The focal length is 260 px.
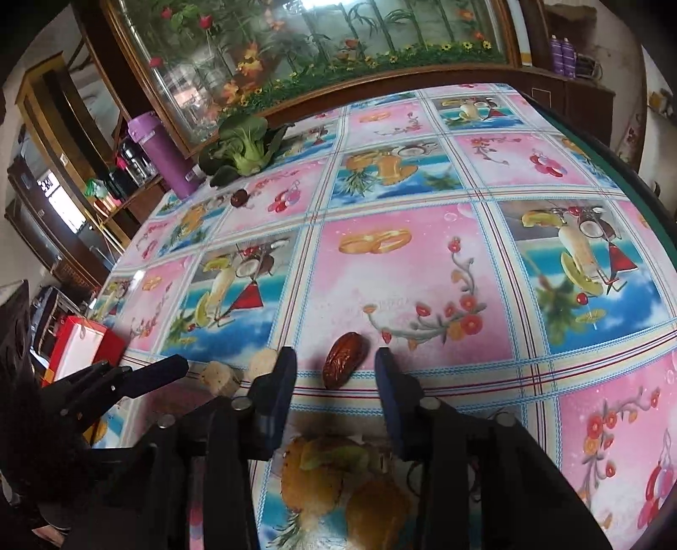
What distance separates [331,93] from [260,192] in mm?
950

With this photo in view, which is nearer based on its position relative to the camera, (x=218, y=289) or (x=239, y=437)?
(x=239, y=437)

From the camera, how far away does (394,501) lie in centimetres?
8.4

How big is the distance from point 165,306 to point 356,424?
23.3 cm

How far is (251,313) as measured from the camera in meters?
0.185

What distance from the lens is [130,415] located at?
0.519 ft

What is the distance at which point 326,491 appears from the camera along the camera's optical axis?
0.313 feet

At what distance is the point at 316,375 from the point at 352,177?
0.667 ft

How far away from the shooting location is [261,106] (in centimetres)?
102.8

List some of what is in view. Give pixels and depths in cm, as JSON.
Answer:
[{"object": "red date", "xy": [341, 360], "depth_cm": 12.6}]

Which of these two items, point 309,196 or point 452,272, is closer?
point 452,272

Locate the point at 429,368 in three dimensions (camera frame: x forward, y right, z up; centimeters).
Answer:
(12.0, 4.7, -4.1)

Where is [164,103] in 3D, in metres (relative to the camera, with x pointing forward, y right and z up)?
(0.940, -0.947, 1.014)

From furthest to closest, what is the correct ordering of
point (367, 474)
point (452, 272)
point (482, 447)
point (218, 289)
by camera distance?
point (218, 289), point (452, 272), point (367, 474), point (482, 447)

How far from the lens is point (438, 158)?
235 mm

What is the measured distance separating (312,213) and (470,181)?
149 mm

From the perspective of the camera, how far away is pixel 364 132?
1.118 ft

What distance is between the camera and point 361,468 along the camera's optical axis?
99mm
